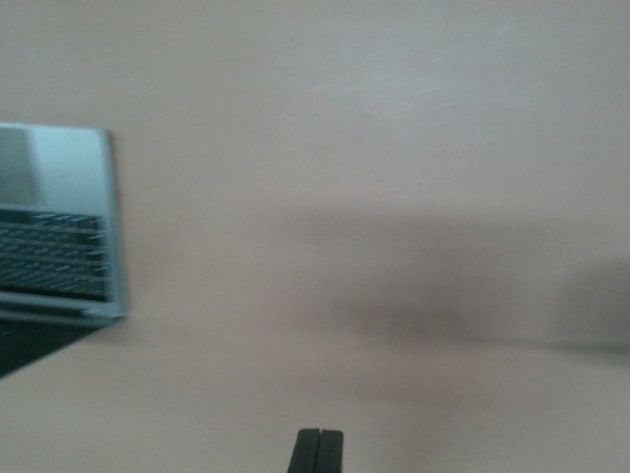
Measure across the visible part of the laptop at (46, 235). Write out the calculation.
Actual size ≈ 23.8 cm
Endpoints: (46, 126), (46, 353)
Size in pixels = 353 − 126 = 227 px
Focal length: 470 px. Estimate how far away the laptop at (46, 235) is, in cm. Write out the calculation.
Depth = focal length × actual size / size in pixels = 470 × 23.8 / 227 = 49.3 cm
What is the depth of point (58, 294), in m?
0.55
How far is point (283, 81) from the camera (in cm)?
45.2
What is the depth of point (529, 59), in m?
0.42
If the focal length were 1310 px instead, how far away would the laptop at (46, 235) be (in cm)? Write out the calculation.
Depth = focal length × actual size / size in pixels = 1310 × 23.8 / 227 = 137.3 cm
